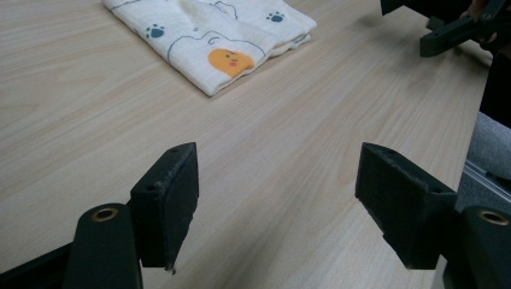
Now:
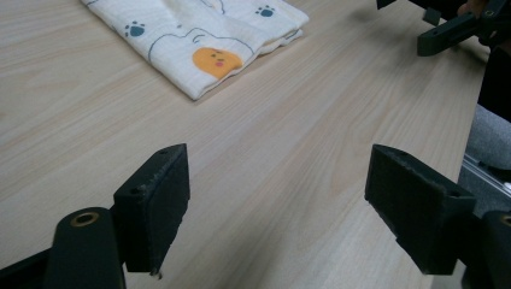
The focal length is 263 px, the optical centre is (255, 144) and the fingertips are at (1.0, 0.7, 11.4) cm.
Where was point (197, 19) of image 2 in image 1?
[212, 23]
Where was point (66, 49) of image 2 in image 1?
[92, 49]
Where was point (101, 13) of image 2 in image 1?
[124, 17]
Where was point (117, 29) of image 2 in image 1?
[138, 31]
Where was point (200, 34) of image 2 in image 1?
[215, 36]
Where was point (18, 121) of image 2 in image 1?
[50, 111]
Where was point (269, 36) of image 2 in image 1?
[279, 40]
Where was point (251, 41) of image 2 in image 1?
[262, 44]
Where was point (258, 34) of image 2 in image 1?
[269, 37]
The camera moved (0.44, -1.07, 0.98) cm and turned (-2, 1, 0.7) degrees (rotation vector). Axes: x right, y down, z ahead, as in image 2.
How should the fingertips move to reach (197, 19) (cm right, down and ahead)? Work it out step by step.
In image 1: (212, 23)
Lens distortion: small
With the camera's turn undone = (212, 23) rotated by (2, -1, -0.7) degrees = (205, 12)
Shift in x = 205 - 197 = 8 px, too small to triangulate
Estimated depth: about 20.7 cm
Right of the camera: about -4.6 cm
Down from the camera: about -10.0 cm
From the fingertips = (right, down, depth) - fingertips = (-4.6, -10.0, 20.7) - (1.0, 0.7, 11.4) = (-5.6, -10.7, 9.3) cm
Between the fingers? no
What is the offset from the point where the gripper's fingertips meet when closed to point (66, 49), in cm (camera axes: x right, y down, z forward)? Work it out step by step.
In image 1: (92, 49)
Lens distortion: small
With the camera's turn undone = (92, 49) rotated by (2, -1, -0.7) degrees = (82, 39)
Shift in x = 82 - 66 = 16 px
Pixels from centre = 82 - 255 = -173 px
Depth = (focal length * move right - pixels from centre * move ahead) / shift = (263 * 0.44 - (-173) * 0.98) / 16 = (115.72 - (-169.54)) / 16 = 285.26 / 16 = 17.8 cm
Right of the camera: about -12.9 cm
Down from the camera: about -6.6 cm
From the fingertips = (right, down, depth) - fingertips = (-12.9, -6.6, 17.8) - (1.0, 0.7, 11.4) = (-13.9, -7.3, 6.4) cm
Between the fingers? no
